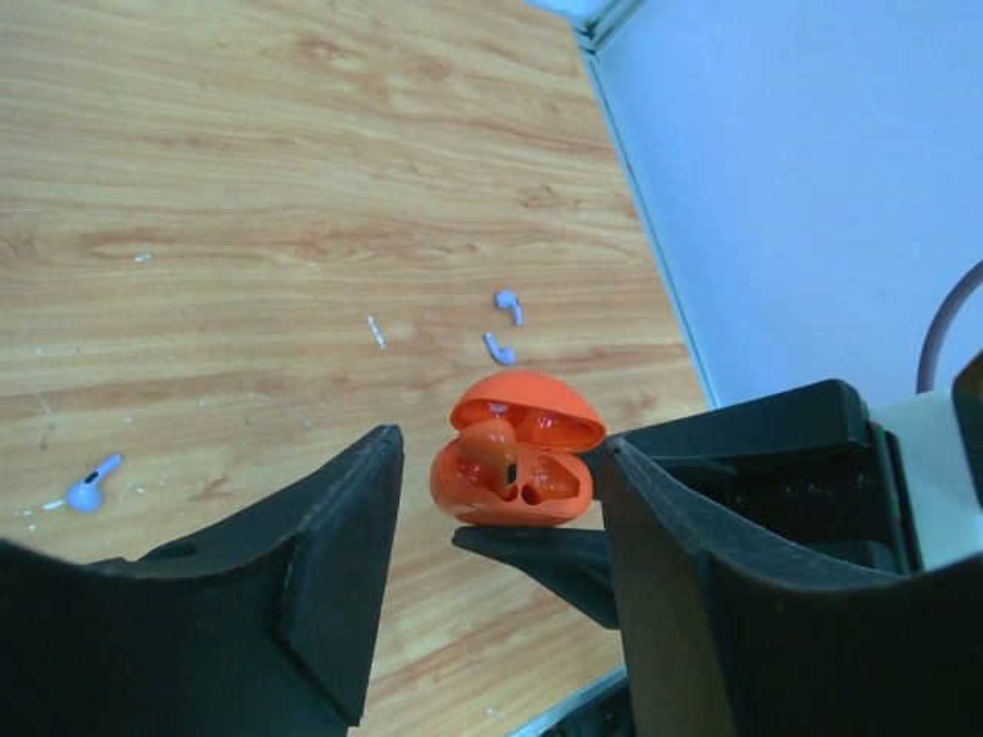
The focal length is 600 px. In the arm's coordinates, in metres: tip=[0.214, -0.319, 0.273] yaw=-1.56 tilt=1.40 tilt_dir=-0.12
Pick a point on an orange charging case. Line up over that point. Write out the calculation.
Orange charging case: pixel (510, 469)
Spot straight below the gripper: (233, 574)
Gap right in the image ≈ 0.014 m
Gap up in the image ≈ 0.001 m
Image right, in the arm's axes = (cos(yaw), sin(yaw)) = (cos(-1.56), sin(-1.56)) = (0.011, -1.000)
Image up, in the arm's axes = (-sin(yaw), cos(yaw)) = (1.000, 0.011)
Move = gap right * image right + gap up * image up = 0.014 * (0.011, -1.000) + 0.001 * (1.000, 0.011) = (0.001, -0.014) m
Goal = tip + move = (0.214, -0.319) + (0.001, -0.014) = (0.215, -0.333) m
Length of the move = sqrt(0.001^2 + (-0.014)^2) = 0.014 m
Lined up already (within 0.02 m)? 0.014 < 0.02, so yes
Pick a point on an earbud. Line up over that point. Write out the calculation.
Earbud: pixel (486, 444)
Spot straight below the gripper: (233, 574)
Gap right in the image ≈ 0.005 m
Gap up in the image ≈ 0.006 m
Image right, in the arm's axes = (cos(yaw), sin(yaw)) = (cos(-1.56), sin(-1.56)) = (0.011, -1.000)
Image up, in the arm's axes = (-sin(yaw), cos(yaw)) = (1.000, 0.011)
Move = gap right * image right + gap up * image up = 0.005 * (0.011, -1.000) + 0.006 * (1.000, 0.011) = (0.006, -0.005) m
Goal = tip + move = (0.214, -0.319) + (0.006, -0.005) = (0.220, -0.324) m
Length of the move = sqrt(0.006^2 + (-0.005)^2) = 0.008 m
Lined up already (within 0.02 m)? 0.008 < 0.02, so yes
